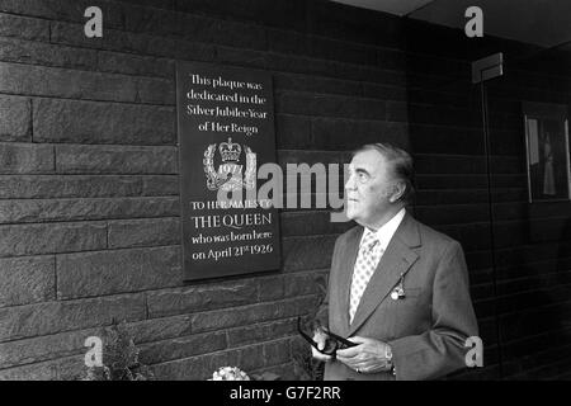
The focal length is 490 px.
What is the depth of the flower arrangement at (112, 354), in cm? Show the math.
Edge pixels: (81, 378), (153, 378)
Actual size ≈ 31.0 cm
Size in pixels = 153 − 81 = 72 px
Distance = focal length × actual size ÷ size in pixels = 490 × 31.0 ÷ 72 = 211.0 cm
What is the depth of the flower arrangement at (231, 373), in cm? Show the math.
Edge pixels: (207, 379), (250, 379)
Actual size ≈ 20.5 cm
Size in pixels = 250 − 207 = 43 px
Distance = focal length × actual size ÷ size in pixels = 490 × 20.5 ÷ 43 = 233.6 cm
